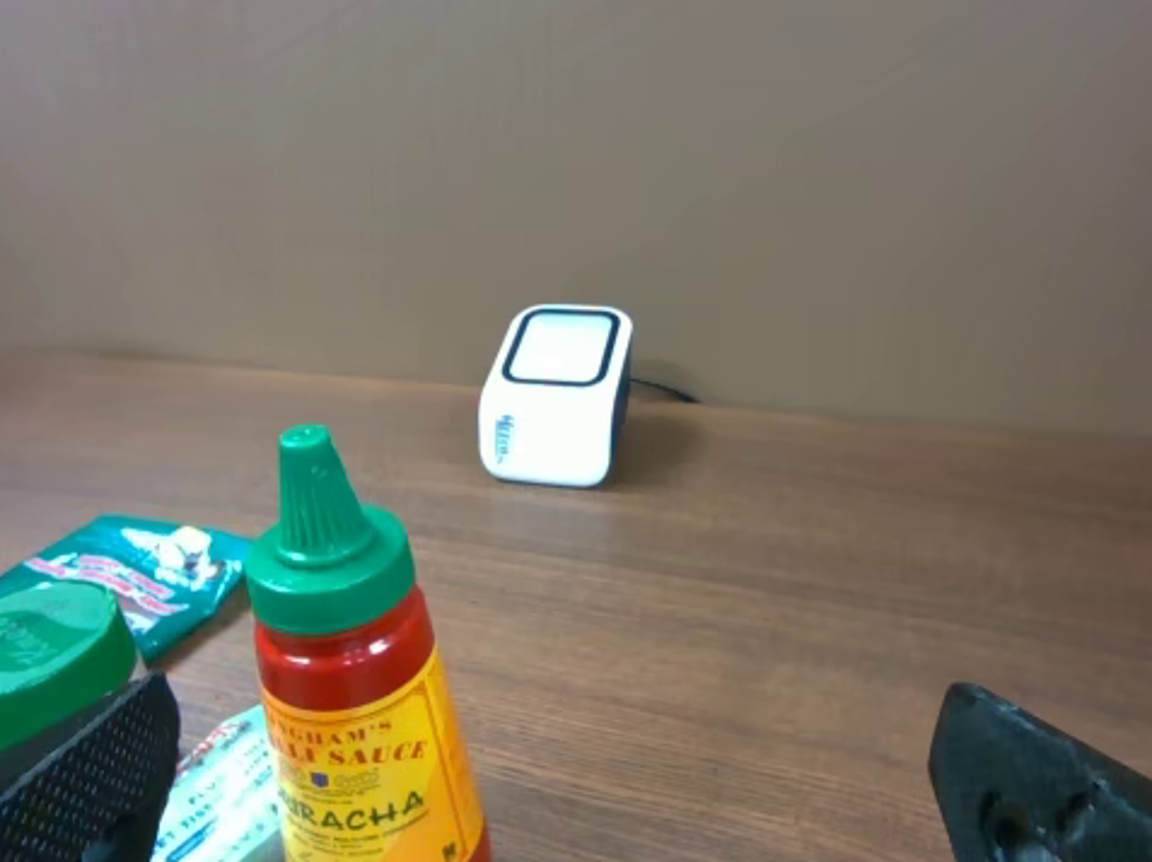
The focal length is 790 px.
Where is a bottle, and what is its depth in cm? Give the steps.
Position in the image: (377, 785)
Edges: (258, 666), (432, 641)
Size in pixels = sqrt((432 - 258)^2 + (666 - 641)^2) = 176 px
Real size: about 4.3 cm
Depth = focal length * real size / size in pixels = 790 * 4.3 / 176 = 19.3 cm
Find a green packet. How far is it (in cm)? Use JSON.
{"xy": [167, 566], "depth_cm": 42.5}
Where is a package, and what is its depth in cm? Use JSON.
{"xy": [216, 834], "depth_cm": 25.4}
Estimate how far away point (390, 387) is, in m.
0.701
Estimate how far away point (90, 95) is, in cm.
68.4
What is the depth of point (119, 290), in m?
0.773
